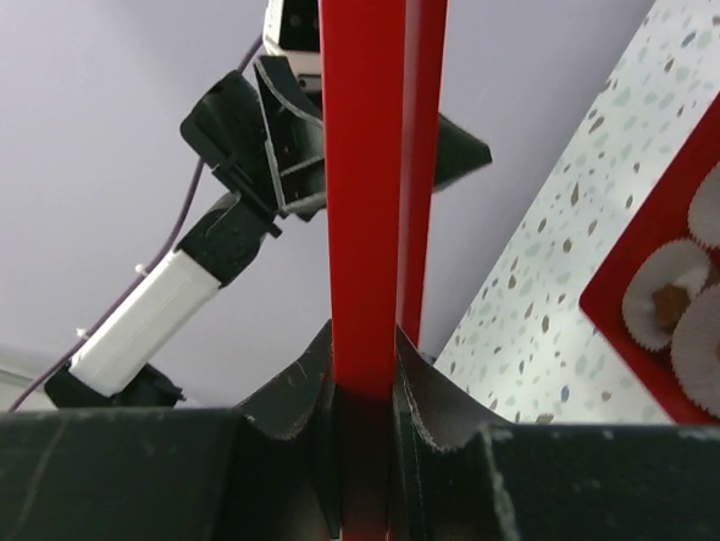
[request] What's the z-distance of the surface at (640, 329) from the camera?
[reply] Roughly 36.1 centimeters.
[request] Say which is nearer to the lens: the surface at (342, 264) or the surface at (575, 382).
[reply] The surface at (342, 264).
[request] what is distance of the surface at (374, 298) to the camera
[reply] Roughly 9.1 centimeters.
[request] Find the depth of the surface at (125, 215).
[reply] Roughly 71.7 centimeters.
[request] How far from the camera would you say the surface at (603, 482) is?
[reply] Roughly 3.1 centimeters.
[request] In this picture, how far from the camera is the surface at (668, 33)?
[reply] Roughly 49.7 centimeters.
